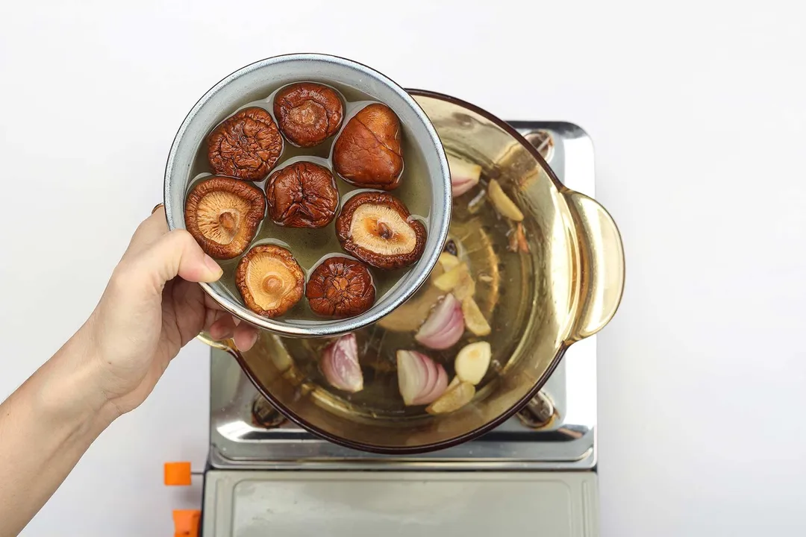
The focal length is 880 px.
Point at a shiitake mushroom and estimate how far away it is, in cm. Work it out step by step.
Position in the image: (380, 231)
Endpoints: (341, 210), (422, 252)
Apparent size = sqrt((422 - 341)^2 + (252 - 210)^2) = 91 px
Real size: about 4.9 cm
Depth = focal length * real size / apparent size = 880 * 4.9 / 91 = 47.4 cm
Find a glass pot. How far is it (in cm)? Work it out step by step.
Position in the image: (506, 293)
Endpoints: (325, 438), (586, 196)
Apparent size = sqrt((586 - 325)^2 + (438 - 196)^2) = 356 px
Real size: about 23.2 cm
Depth = focal length * real size / apparent size = 880 * 23.2 / 356 = 57.3 cm
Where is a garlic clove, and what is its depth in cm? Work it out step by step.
Position in the image: (453, 398)
Endpoints: (428, 412), (475, 386)
Apparent size = sqrt((475 - 428)^2 + (412 - 386)^2) = 54 px
Real size: about 3.5 cm
Depth = focal length * real size / apparent size = 880 * 3.5 / 54 = 57.0 cm
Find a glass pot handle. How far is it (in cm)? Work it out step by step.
Position in the image: (595, 264)
Endpoints: (593, 200), (598, 330)
Apparent size = sqrt((598 - 593)^2 + (330 - 200)^2) = 130 px
Real size: about 8.2 cm
Depth = focal length * real size / apparent size = 880 * 8.2 / 130 = 55.5 cm
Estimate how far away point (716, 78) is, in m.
0.702
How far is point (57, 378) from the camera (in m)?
0.516
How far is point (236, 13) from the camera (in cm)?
68.4
